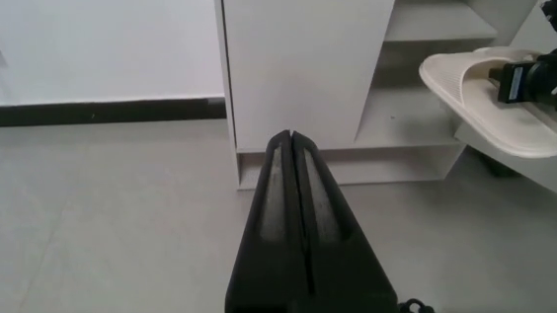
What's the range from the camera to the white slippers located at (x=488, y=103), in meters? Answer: Around 0.345 m
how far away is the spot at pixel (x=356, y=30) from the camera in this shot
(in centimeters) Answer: Around 42.9 cm
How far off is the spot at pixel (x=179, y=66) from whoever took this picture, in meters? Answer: Around 0.687 m
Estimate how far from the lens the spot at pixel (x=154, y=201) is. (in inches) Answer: Around 25.4 in
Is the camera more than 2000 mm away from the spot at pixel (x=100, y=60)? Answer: Nope
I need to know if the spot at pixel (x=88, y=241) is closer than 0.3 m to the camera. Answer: Nope
